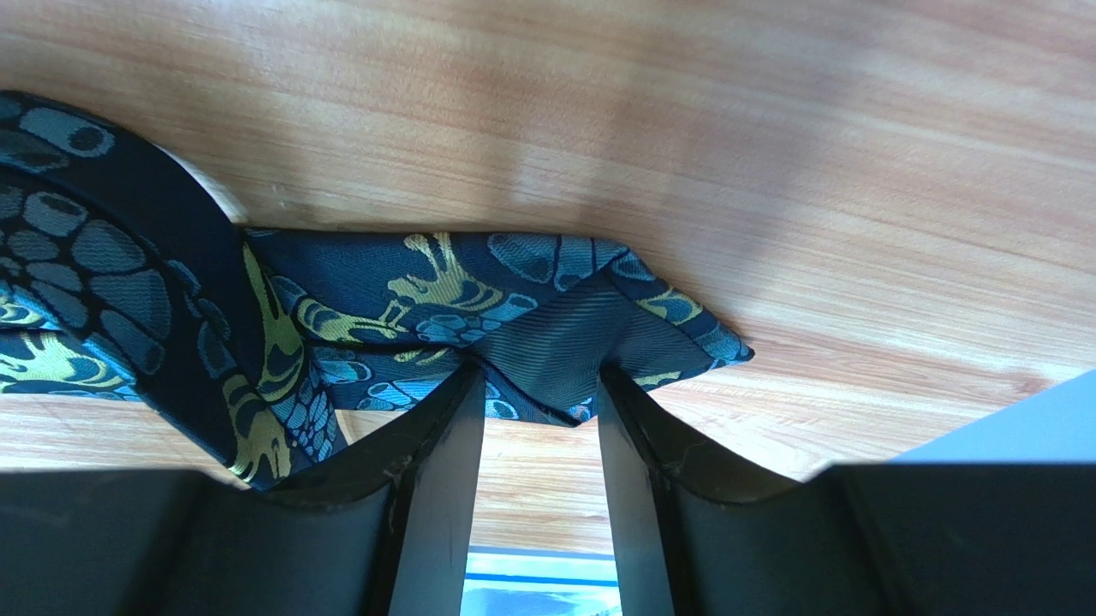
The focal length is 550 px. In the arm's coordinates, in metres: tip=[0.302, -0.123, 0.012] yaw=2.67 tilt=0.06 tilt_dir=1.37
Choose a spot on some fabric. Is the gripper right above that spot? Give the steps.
Fabric: pixel (253, 328)
Where the gripper would land: (538, 369)
Gap right in the image ≈ -0.054 m
Gap up in the image ≈ 0.043 m
Image right, in the arm's axes = (cos(yaw), sin(yaw)) = (cos(2.67), sin(2.67)) = (-0.891, 0.454)
Image up, in the arm's axes = (-sin(yaw), cos(yaw)) = (-0.454, -0.891)
Move = gap right × image right + gap up × image up = -0.054 × (-0.891, 0.454) + 0.043 × (-0.454, -0.891) = (0.029, -0.063) m
New position = tip + move = (0.302, -0.123) + (0.029, -0.063) = (0.331, -0.186) m
Distance to move = √(0.029² + (-0.063)²) = 0.069 m
Lined up (within 0.02 m)? 0.069 ≥ 0.02, so no
